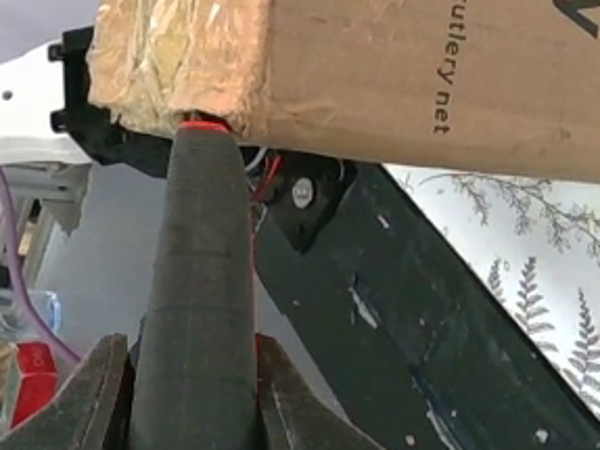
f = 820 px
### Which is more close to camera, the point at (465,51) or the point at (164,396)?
the point at (164,396)

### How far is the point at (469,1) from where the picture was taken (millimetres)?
231 millimetres

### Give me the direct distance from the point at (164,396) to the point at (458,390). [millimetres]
332 millimetres

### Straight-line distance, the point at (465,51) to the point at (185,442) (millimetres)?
164 millimetres

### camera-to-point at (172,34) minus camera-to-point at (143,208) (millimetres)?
-511 millimetres

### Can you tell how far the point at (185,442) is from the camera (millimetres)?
98 millimetres

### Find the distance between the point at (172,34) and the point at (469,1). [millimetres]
81 millimetres

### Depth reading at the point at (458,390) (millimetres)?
416 millimetres

